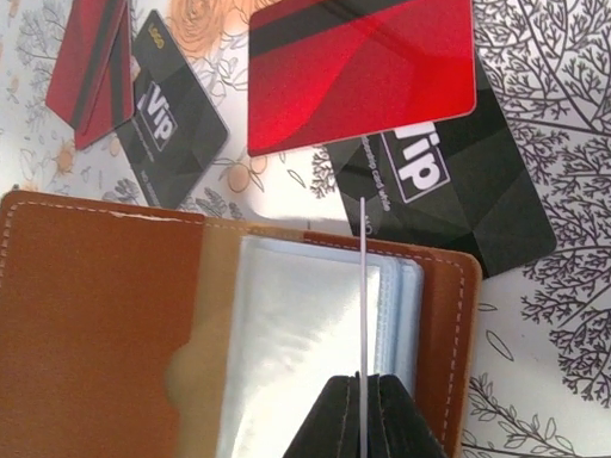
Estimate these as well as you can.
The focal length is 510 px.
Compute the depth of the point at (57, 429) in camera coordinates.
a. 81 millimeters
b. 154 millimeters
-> b
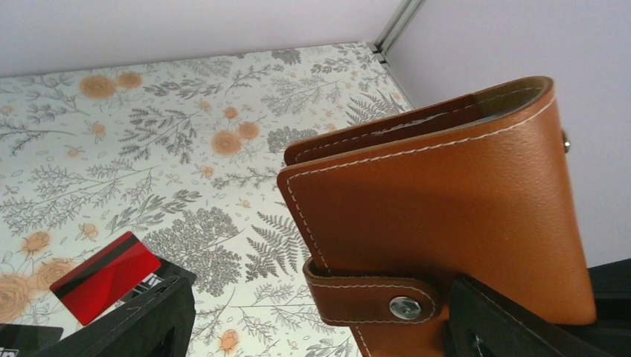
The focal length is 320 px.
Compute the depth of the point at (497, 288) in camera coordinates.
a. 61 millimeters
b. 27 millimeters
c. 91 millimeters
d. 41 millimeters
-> c
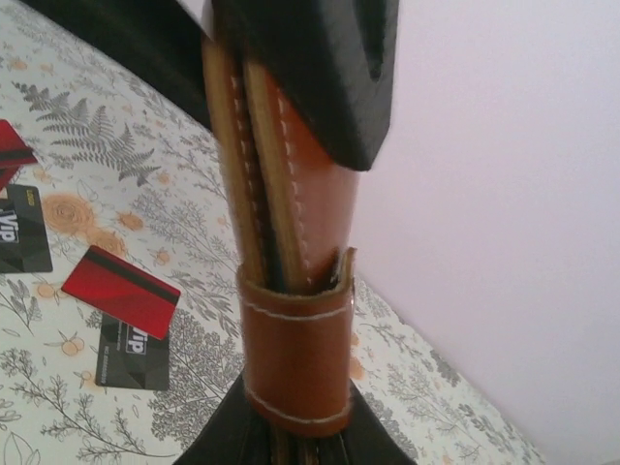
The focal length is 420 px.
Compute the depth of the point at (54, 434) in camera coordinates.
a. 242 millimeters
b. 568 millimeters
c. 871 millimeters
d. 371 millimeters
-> a
